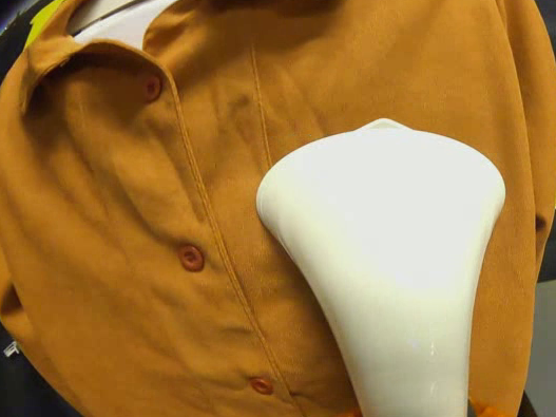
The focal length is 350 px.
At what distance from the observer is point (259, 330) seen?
176 millimetres

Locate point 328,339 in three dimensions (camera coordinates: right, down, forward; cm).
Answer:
(2.3, 7.8, 17.0)

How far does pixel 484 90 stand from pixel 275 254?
0.433 feet

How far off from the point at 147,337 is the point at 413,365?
0.169 meters

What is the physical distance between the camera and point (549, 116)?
12.8cm

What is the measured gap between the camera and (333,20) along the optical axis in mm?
143

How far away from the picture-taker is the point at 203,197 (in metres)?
0.167

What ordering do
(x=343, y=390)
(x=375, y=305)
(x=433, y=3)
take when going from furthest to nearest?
(x=343, y=390), (x=433, y=3), (x=375, y=305)

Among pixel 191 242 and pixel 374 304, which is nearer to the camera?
pixel 374 304

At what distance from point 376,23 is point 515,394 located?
9.86 inches

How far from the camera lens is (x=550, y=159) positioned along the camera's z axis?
0.426ft

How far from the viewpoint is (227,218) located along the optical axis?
6.60 inches

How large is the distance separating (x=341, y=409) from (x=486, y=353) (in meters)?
0.099

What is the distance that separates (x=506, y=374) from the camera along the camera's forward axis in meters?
0.140

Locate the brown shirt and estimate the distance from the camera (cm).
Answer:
[159,213], 17.2 cm

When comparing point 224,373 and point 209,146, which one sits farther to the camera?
point 224,373

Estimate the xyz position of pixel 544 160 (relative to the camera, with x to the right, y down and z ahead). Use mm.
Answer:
(124, -32, 129)

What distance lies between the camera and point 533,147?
0.129 m
